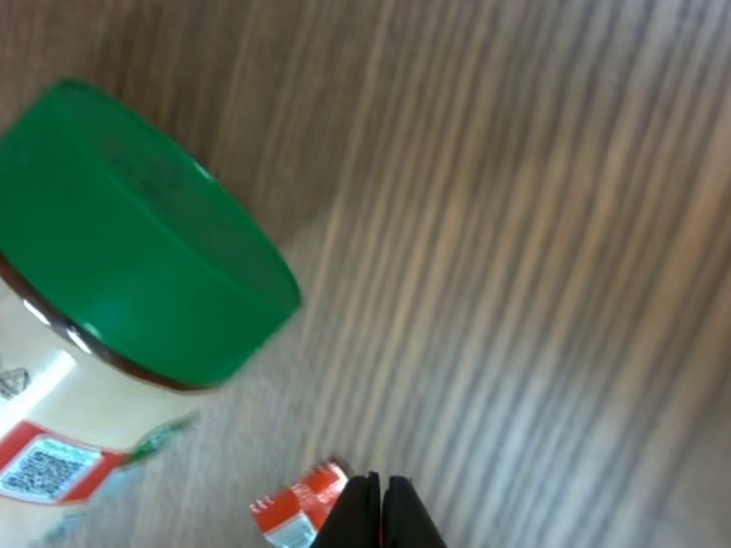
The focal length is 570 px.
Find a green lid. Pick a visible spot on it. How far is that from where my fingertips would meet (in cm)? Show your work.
Where the fingertips would meet: at (378, 501), depth ≈ 9.5 cm
Green lid: at (113, 221), depth ≈ 9.0 cm
Forward = object depth - fingertip depth = 9.0 - 9.5 = -0.5 cm
Right of the fingertips ≈ -4.2 cm
Down from the fingertips ≈ -4.7 cm
Straight-line distance = √(forward² + right² + down²) = √((-0.5)² + (-4.2)² + (-4.7)²) = 6.3 cm
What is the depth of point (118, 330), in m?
0.095
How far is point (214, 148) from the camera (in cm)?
14.9
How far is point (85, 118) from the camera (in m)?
0.098
